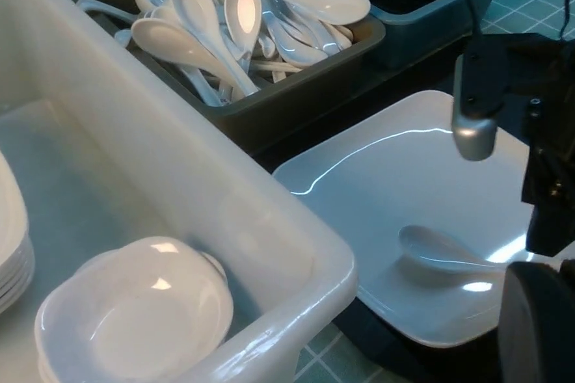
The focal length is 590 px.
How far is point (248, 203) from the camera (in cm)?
37.6
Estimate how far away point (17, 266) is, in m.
0.436
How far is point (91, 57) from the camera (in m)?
0.507
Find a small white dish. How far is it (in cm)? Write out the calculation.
Location: (134, 320)
Opposite edges: (35, 336), (227, 290)
Apparent size = √((227 − 35)² + (336 − 290)²) = 197 px
Real size ≈ 13.3 cm
Distance = focal length × real size / apparent size = 590 × 13.3 / 197 = 39.8 cm
